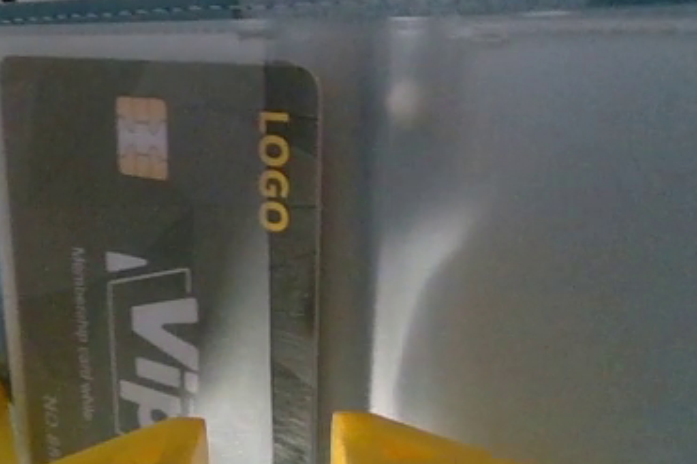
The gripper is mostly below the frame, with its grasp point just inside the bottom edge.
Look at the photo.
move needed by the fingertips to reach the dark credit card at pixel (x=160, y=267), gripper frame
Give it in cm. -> left 1.5 cm, up 1.4 cm and forward 2.1 cm
